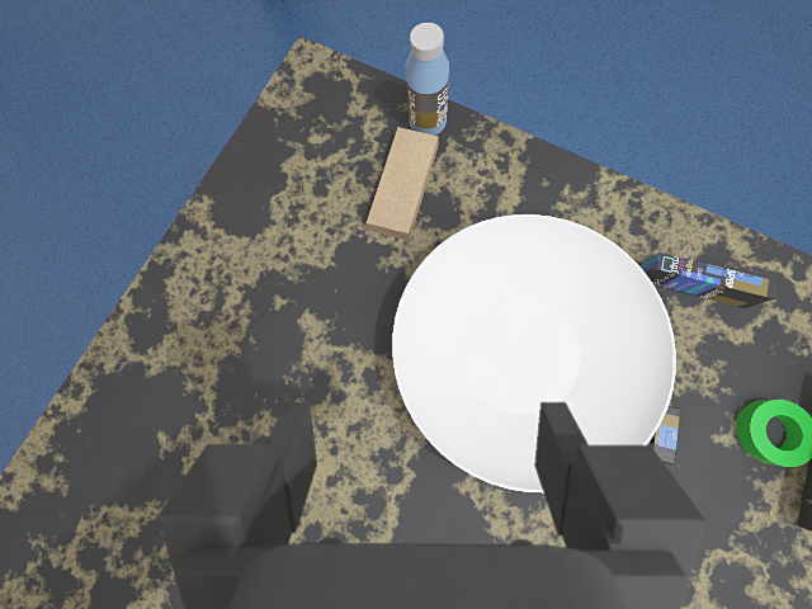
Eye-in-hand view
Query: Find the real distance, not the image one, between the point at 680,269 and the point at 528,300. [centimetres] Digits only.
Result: 14.2
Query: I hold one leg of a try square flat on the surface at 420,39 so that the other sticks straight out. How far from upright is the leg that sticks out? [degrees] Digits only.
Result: 1
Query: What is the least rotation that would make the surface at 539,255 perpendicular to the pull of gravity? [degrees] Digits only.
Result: 41
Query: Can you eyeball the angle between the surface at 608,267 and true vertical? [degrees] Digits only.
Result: 41
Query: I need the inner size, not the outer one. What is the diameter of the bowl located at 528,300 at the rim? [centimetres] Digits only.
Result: 24.2
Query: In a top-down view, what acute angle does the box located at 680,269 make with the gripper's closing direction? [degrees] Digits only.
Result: 17
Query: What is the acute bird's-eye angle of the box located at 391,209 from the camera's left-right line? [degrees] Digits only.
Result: 74
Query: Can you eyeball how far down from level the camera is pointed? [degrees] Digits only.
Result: 77
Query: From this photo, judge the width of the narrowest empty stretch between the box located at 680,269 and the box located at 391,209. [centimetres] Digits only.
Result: 24.1
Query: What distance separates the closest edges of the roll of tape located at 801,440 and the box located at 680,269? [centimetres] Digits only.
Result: 9.1
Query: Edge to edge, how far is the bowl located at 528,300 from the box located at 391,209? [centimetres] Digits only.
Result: 5.7
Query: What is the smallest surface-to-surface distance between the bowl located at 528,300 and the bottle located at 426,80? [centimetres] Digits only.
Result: 14.1
